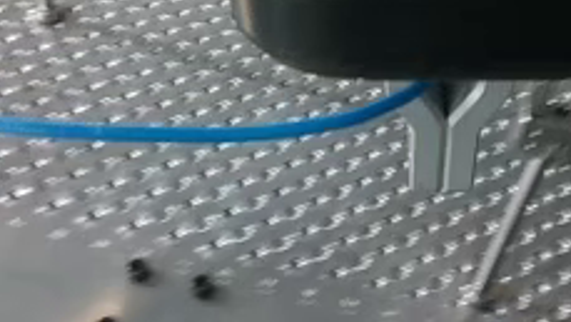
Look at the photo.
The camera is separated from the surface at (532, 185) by 31 cm.
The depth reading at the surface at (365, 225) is 39 cm.
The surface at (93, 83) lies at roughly 44 cm from the camera.
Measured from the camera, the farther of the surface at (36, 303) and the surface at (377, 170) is the surface at (377, 170).
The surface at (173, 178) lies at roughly 40 cm from the camera.
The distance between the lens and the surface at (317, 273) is 37 cm.
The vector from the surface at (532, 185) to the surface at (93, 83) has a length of 26 cm.
